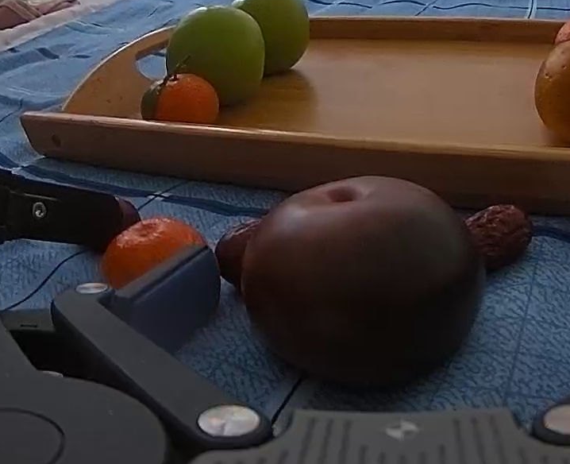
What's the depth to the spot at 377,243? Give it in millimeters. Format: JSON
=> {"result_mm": 137}
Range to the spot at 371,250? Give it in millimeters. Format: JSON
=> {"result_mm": 136}
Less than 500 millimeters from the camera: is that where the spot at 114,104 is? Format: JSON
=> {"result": true}
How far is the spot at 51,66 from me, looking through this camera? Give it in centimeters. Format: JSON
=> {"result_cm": 52.8}
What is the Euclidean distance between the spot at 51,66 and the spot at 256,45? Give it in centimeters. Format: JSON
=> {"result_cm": 30.2}
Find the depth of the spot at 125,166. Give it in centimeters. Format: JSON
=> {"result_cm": 29.2}
